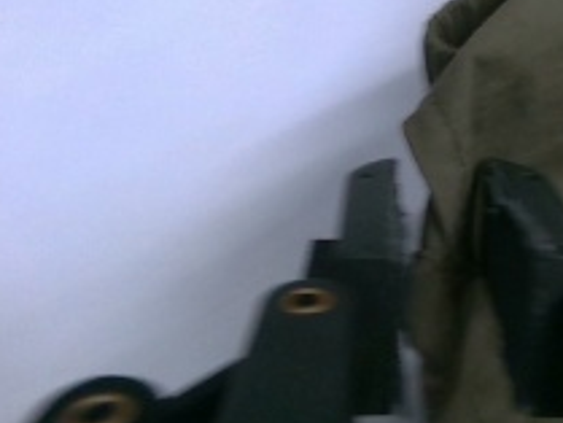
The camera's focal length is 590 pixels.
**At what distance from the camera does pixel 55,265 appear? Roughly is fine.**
16 centimetres from the camera.

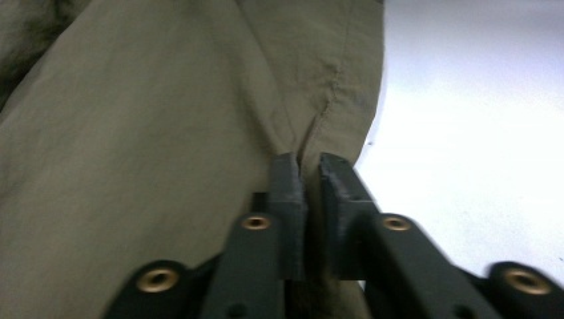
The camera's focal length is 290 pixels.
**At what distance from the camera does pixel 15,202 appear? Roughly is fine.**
9 centimetres from the camera.

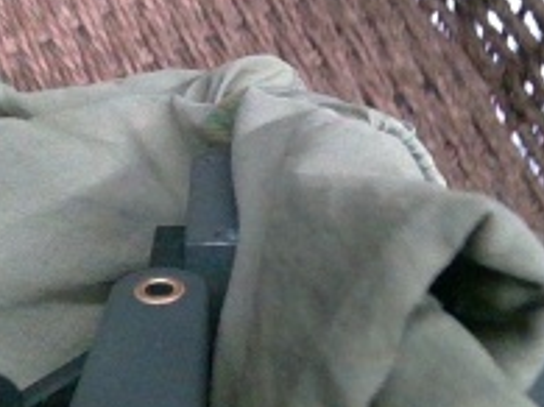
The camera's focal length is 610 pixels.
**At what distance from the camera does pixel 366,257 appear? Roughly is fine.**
7 centimetres from the camera.

